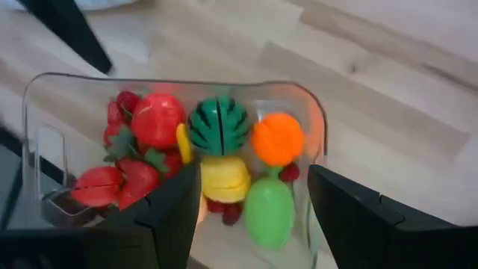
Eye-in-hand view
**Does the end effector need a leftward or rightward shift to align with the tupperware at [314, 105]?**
Right

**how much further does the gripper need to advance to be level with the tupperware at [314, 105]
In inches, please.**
6.2 inches

